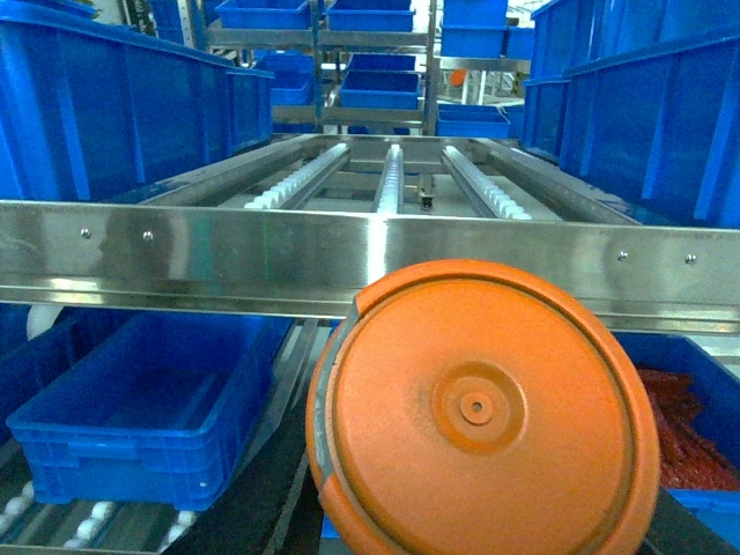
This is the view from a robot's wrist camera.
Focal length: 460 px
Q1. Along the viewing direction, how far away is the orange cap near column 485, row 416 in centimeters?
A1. 6.5

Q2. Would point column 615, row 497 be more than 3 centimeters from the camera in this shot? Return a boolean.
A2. true

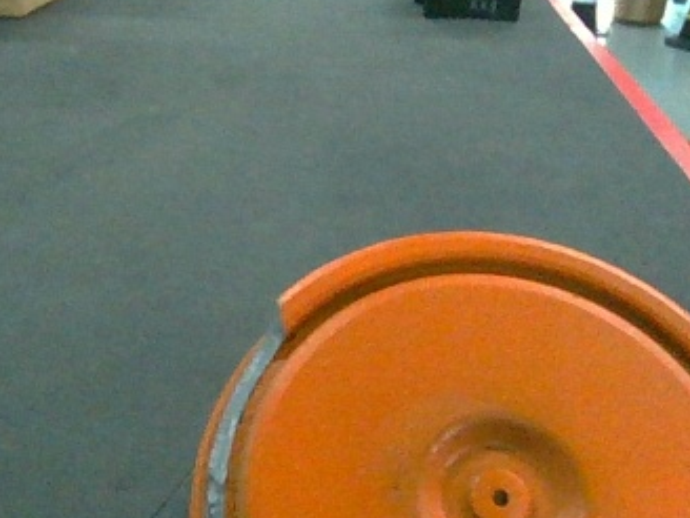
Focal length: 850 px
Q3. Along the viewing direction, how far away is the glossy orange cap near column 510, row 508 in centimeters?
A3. 6.6

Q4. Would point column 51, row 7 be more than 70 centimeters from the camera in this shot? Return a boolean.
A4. true

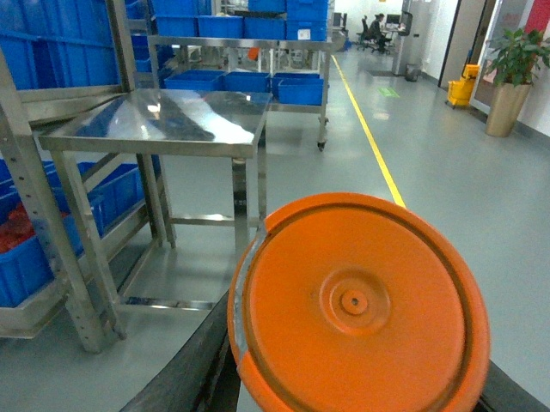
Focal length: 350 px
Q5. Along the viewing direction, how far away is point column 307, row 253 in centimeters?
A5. 6.9

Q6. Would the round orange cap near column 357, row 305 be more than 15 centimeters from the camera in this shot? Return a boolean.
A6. false

